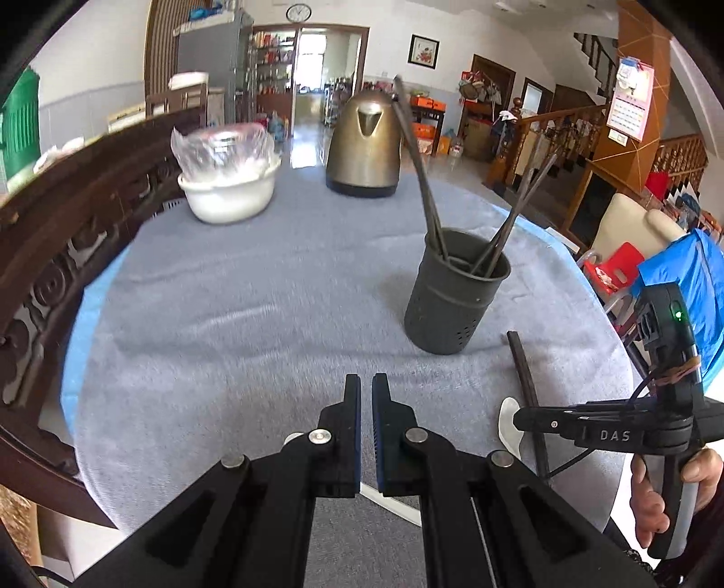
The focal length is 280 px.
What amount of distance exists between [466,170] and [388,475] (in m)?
3.56

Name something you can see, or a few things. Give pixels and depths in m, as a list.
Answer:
- brass kettle (364, 145): 0.412 m
- dark grey utensil cup (455, 303): 0.211 m
- round table (226, 317): 0.249 m

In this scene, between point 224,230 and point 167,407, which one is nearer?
point 167,407

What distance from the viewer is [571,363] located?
0.848 feet

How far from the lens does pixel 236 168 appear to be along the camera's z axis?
0.31 metres

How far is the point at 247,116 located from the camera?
220.8 cm

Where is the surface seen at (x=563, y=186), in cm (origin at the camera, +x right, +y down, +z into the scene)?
(200.4, -123.7, 201.1)

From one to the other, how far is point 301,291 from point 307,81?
422.9 cm

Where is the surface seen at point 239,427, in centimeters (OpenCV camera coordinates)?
(-8.9, 8.5, 17.6)

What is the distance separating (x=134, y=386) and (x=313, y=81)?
14.277 ft

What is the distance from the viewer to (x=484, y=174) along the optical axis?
295.9 centimetres

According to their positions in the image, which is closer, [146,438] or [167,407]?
[146,438]

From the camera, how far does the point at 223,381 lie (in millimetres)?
200

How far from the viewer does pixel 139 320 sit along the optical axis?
0.736ft

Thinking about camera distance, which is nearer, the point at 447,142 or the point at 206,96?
the point at 206,96

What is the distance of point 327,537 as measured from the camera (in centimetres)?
13.0

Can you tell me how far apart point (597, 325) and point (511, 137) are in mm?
2725

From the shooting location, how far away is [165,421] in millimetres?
164
